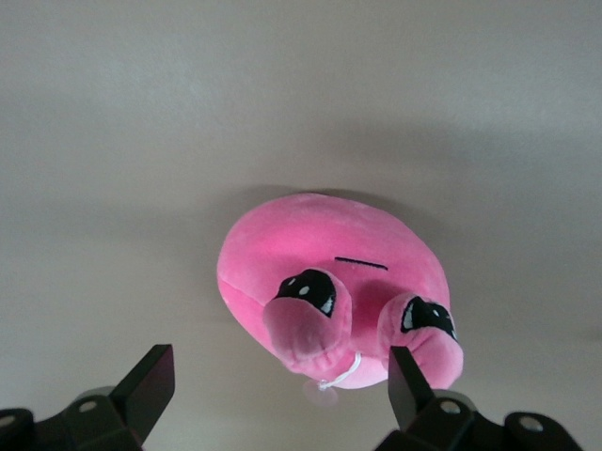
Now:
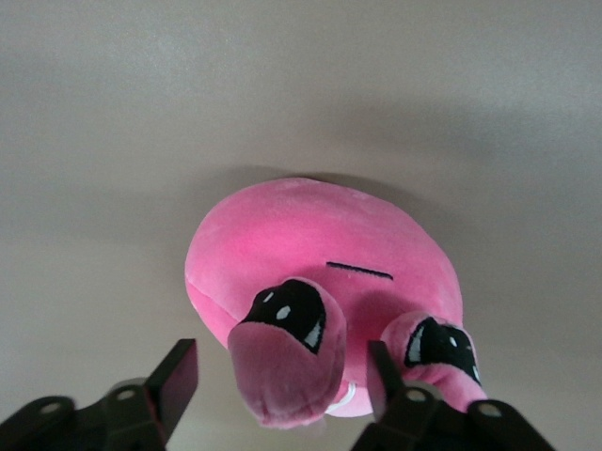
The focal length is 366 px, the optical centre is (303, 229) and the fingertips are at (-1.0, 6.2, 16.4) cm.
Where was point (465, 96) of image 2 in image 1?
[443, 121]
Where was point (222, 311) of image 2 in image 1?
[251, 301]
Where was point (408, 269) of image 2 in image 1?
[400, 262]
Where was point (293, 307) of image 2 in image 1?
[311, 287]
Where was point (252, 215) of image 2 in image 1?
[274, 223]
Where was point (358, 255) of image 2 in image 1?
[359, 251]
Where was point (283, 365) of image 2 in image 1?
[306, 324]
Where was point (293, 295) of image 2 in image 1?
[310, 279]
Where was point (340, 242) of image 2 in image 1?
[345, 242]
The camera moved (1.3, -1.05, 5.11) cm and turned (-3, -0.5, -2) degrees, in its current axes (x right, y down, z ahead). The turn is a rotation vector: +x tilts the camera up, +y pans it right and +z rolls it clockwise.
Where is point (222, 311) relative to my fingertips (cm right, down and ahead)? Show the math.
In image 1: (251, 301)
Lens distortion: small
With the camera's turn undone = (251, 301) rotated by (3, 0.5, 2) degrees = (253, 279)
Parallax in y = 279 − 311 = -32 px
Pixels from centre = 279 − 229 = 50 px
Depth = (focal length × move down − pixels from centre × move ahead) ÷ parallax = (366 × (-1.05) − 50 × 5.11) ÷ (-32) = (-384.3 − 255.5) ÷ (-32) = -639.8 ÷ (-32) = 20.0 cm
Right of the camera = (x − centre x) × depth ÷ focal length = (222 − 303) × 20.0 ÷ 366 = -4.4 cm
Down from the camera = (y − centre y) × depth ÷ focal length = (311 − 229) × 20.0 ÷ 366 = 4.5 cm
Offset = (right, down, depth) − fingertips = (-4.4, 4.5, 20.0) − (-1.0, 6.2, 16.4) = (-3.4, -1.7, 3.6) cm
If I closed now, would that point be between the fingertips? no
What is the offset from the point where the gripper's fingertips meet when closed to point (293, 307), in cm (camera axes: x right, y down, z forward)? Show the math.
In image 1: (311, 287)
Lens distortion: small
With the camera's turn undone = (311, 287) rotated by (3, 0.5, 2) degrees = (312, 268)
Parallax in y = 268 − 307 = -39 px
Pixels from centre = 268 − 229 = 39 px
Depth = (focal length × move down − pixels from centre × move ahead) ÷ parallax = (366 × (-1.05) − 39 × 5.11) ÷ (-39) = (-384.3 − 199.29) ÷ (-39) = -583.59 ÷ (-39) = 15.0 cm
Right of the camera = (x − centre x) × depth ÷ focal length = (293 − 303) × 15.0 ÷ 366 = -0.4 cm
Down from the camera = (y − centre y) × depth ÷ focal length = (307 − 229) × 15.0 ÷ 366 = 3.2 cm
Offset = (right, down, depth) − fingertips = (-0.4, 3.2, 15.0) − (-1.0, 6.2, 16.4) = (0.6, -3.0, -1.4) cm
If I closed now, would that point be between the fingertips? no
